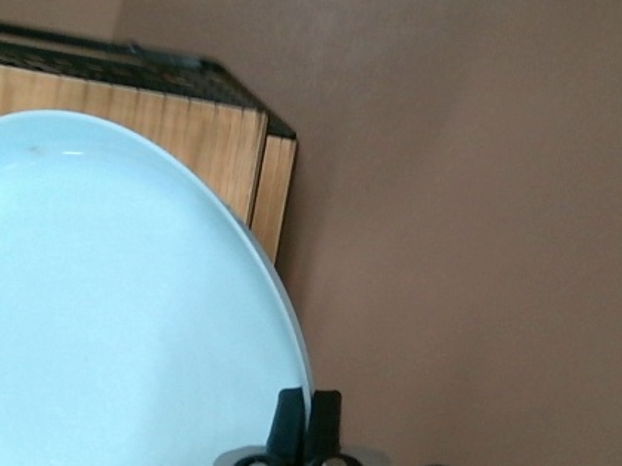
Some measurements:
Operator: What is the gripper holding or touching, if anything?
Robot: The gripper's fingers are at the rim of the pale blue plate and appear to be gripping it.
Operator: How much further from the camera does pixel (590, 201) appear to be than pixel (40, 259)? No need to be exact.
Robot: around 9in
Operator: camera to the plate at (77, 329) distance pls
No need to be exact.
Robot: around 7in
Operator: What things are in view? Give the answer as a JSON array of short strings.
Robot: ["pale blue plate", "wooden slatted object with a black edge", "black gripper fingers", "plain brown surface"]
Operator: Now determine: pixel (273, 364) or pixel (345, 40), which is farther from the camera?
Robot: pixel (345, 40)
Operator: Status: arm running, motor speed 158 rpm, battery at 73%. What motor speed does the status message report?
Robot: The reported motor speed is 158 rpm.
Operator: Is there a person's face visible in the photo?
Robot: No, there is no person's face in the photo.
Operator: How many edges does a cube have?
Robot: A cube has 12 edges.
